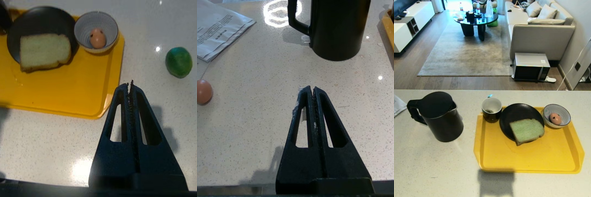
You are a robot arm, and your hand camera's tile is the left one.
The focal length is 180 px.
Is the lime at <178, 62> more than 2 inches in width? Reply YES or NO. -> YES
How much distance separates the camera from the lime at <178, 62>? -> 443 millimetres
